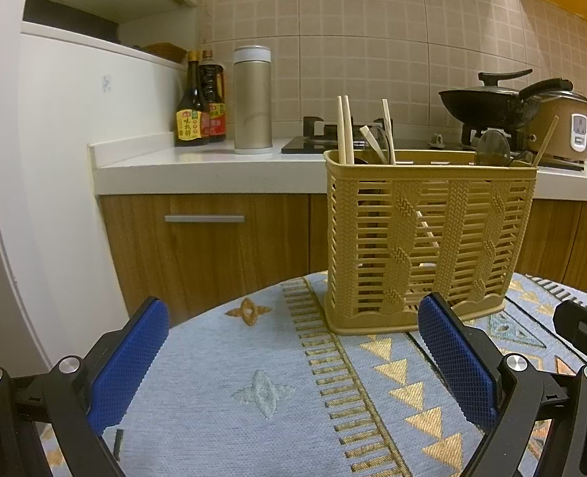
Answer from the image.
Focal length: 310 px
**Question:** In this image, is the point at (x=301, y=431) over 280mm away from the camera? Answer yes or no.
**Answer:** no

**Question:** In this image, is the point at (x=246, y=54) over 940mm away from the camera? Answer yes or no.
**Answer:** no

**Question:** In this image, is the point at (x=57, y=173) over 300mm away from the camera? Answer yes or no.
**Answer:** yes

**Question:** In this image, is the point at (x=343, y=341) over 600mm away from the camera? Answer yes or no.
**Answer:** no

**Question:** In this image, is the point at (x=251, y=320) over 500mm away from the camera? Answer yes or no.
**Answer:** no

